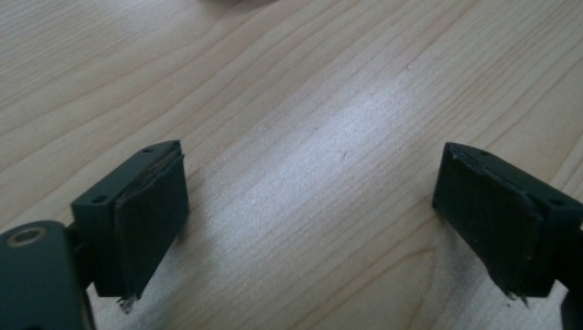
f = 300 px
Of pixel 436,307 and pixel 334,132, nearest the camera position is pixel 436,307.
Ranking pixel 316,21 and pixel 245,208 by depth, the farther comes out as pixel 316,21.
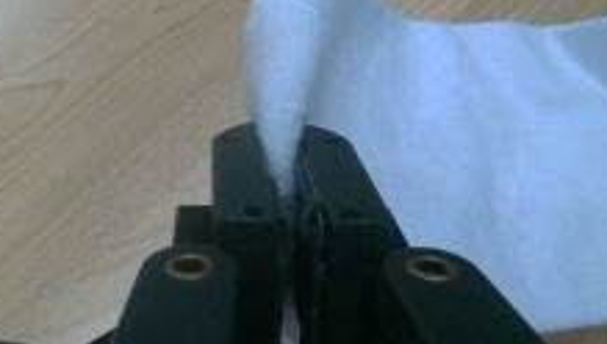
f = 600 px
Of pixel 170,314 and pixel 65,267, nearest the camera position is pixel 170,314.
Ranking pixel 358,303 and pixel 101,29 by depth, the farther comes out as pixel 101,29.
